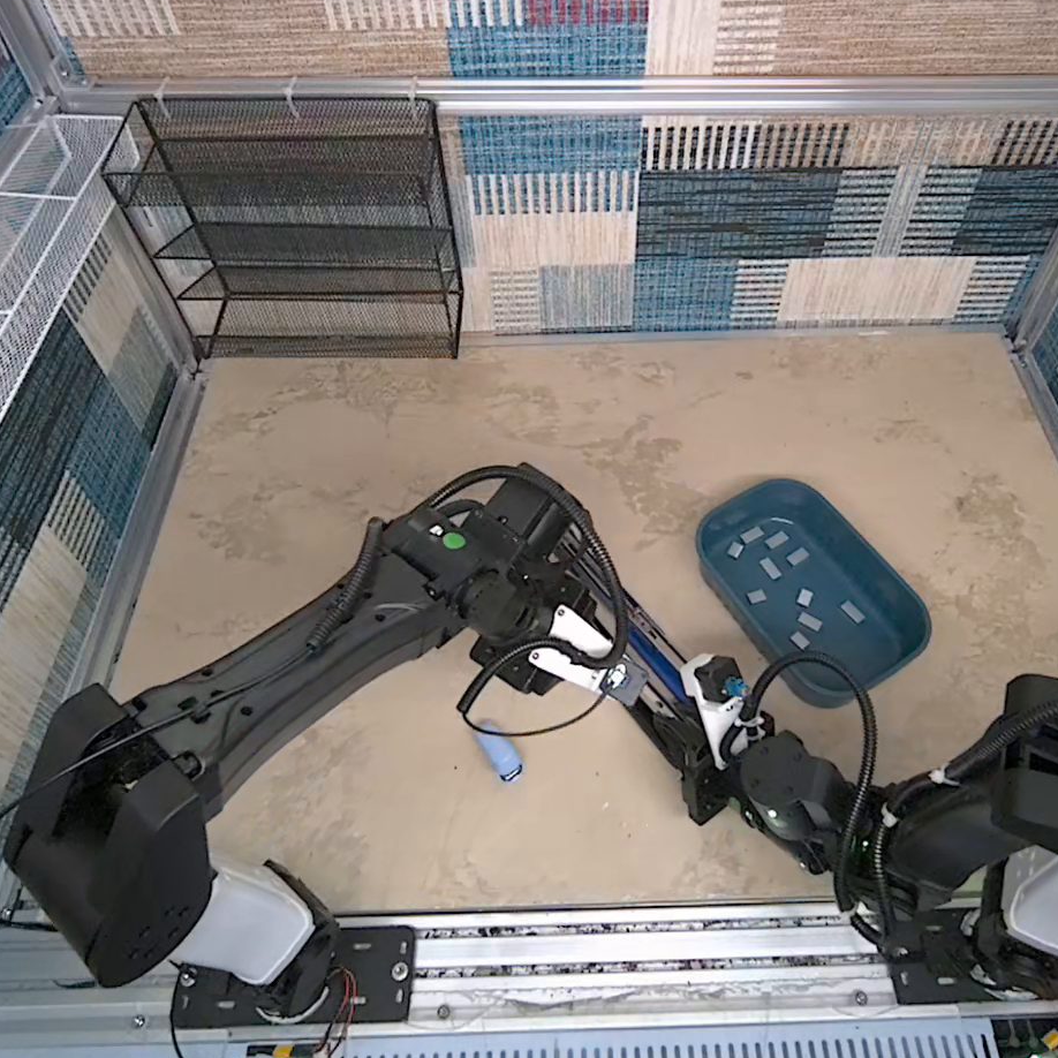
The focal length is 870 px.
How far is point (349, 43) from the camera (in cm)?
93.1
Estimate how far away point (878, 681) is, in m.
0.872
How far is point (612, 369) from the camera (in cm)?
120.4
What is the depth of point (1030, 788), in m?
0.483
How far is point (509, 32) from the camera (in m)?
0.927
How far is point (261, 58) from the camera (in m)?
0.946
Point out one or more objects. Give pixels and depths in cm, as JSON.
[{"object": "black wire mesh shelf", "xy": [282, 227], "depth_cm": 112.3}, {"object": "teal plastic tray", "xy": [802, 575], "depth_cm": 99.3}, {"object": "aluminium mounting rail", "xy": [587, 995], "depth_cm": 74.1}]
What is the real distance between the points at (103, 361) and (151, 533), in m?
0.217
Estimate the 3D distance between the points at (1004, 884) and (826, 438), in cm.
56.9
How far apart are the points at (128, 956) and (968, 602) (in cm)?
85.5
